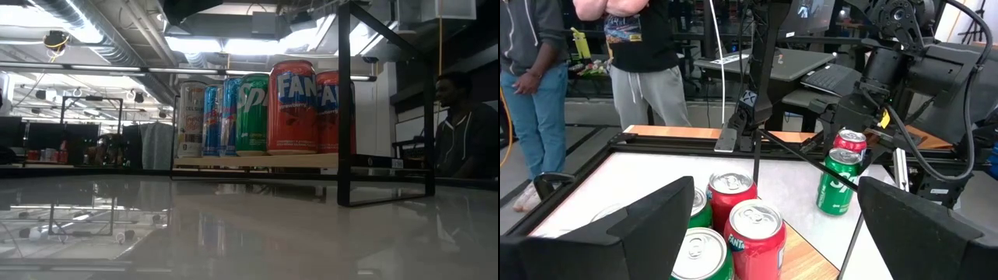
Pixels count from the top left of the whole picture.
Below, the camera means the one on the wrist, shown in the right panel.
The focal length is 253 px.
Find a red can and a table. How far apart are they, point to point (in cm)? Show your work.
Red can: at (851, 144), depth ~ 45.0 cm
Table: at (811, 230), depth ~ 45.5 cm
Difference in the image plane ~ 17.1 cm
Depth difference = 45.5 - 45.0 = 0.5 cm
Straight-line distance = sqrt(difference in the image plane**2 + depth difference**2) = sqrt(17.1**2 + 0.5**2) = 17.1 cm
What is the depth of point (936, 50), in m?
0.331
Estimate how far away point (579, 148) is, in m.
2.280
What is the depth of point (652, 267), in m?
0.073
